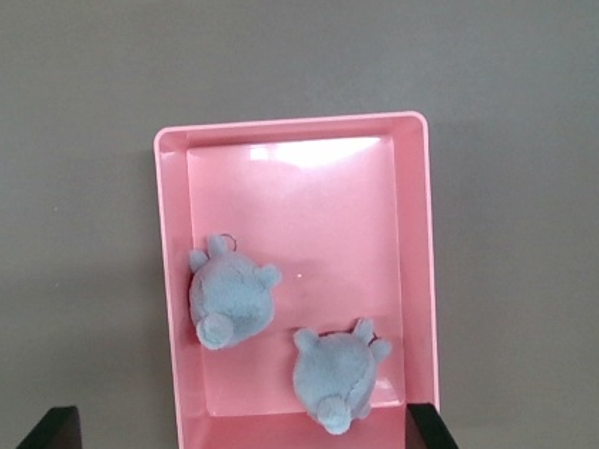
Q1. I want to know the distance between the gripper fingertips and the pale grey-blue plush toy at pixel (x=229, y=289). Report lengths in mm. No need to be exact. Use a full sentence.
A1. From the end effector fingertips to the pale grey-blue plush toy at pixel (x=229, y=289) it is 362 millimetres.

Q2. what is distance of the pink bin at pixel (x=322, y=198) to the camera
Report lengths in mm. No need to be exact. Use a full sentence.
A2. By my estimate, the pink bin at pixel (x=322, y=198) is 586 millimetres from the camera.

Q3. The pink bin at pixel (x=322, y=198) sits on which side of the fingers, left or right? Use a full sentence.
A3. Relative to the end effector, the pink bin at pixel (x=322, y=198) falls on the right.

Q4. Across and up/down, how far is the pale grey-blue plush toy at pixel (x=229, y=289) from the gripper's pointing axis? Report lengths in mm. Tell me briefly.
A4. Go 33 millimetres left and 53 millimetres down.

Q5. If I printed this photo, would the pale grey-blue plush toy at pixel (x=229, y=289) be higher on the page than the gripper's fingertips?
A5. Yes.

